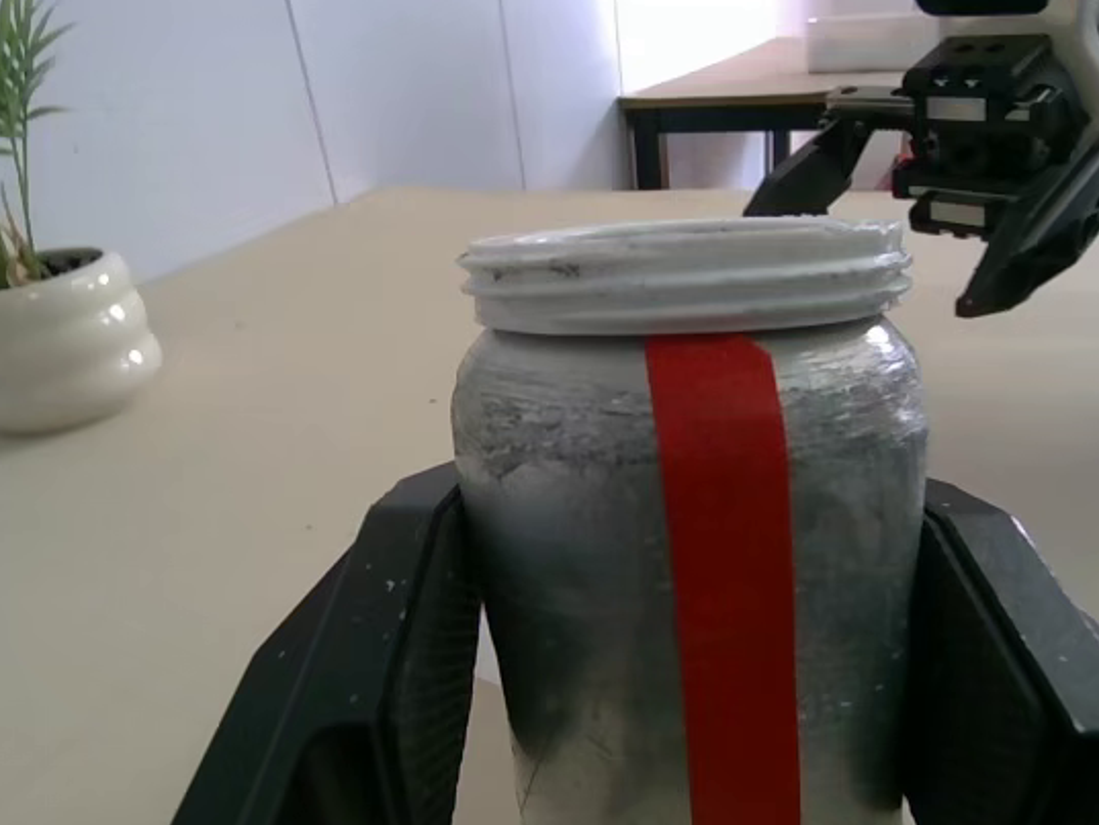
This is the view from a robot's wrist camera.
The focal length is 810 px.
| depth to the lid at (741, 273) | 3in. |
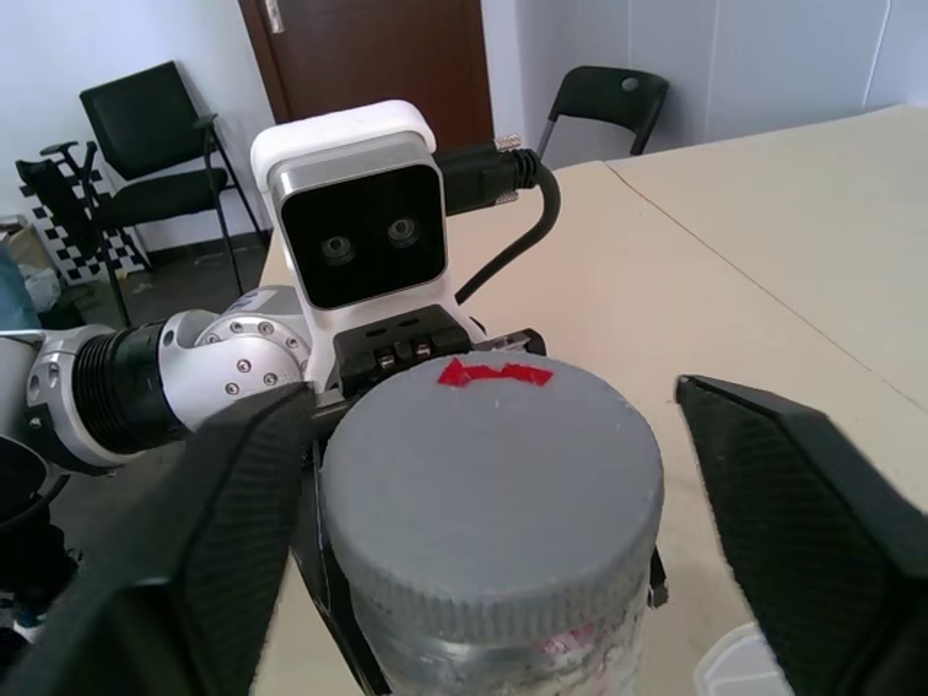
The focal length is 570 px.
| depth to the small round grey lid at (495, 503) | 3in. |
